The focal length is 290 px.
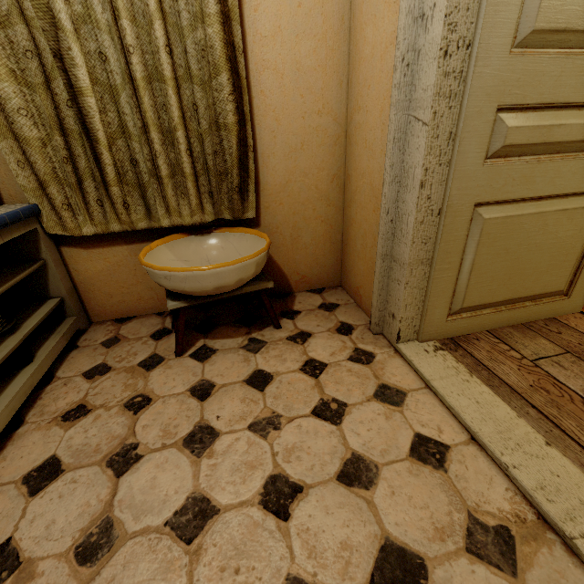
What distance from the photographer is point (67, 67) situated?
4.28 ft

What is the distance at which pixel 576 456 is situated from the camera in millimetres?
1048

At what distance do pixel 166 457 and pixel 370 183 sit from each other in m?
1.63

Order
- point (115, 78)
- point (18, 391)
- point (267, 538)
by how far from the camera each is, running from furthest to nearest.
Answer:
point (115, 78), point (18, 391), point (267, 538)

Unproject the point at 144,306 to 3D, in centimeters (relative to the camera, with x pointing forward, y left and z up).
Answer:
(205, 103, -10)

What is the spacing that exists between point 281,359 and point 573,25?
1786mm

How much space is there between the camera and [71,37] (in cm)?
128

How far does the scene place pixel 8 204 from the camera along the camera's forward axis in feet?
5.13

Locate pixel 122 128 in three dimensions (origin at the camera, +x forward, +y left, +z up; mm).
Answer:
(1509, 875, 846)

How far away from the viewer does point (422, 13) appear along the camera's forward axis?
1.07 m

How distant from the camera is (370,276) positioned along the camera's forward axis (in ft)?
5.91

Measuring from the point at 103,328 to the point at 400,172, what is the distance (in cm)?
201

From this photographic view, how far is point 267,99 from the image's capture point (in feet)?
5.48

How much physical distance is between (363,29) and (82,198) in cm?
171

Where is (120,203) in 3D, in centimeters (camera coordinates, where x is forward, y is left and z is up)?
(159, 93, 48)

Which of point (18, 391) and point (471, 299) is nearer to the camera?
point (18, 391)

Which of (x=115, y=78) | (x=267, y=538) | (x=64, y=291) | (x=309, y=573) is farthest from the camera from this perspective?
(x=64, y=291)

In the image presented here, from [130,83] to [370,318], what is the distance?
5.73ft

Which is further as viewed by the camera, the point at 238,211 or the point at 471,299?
the point at 238,211

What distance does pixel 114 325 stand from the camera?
197 centimetres

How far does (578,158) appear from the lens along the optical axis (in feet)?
4.30

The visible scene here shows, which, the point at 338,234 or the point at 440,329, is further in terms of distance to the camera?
the point at 338,234

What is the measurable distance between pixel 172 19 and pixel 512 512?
237 cm
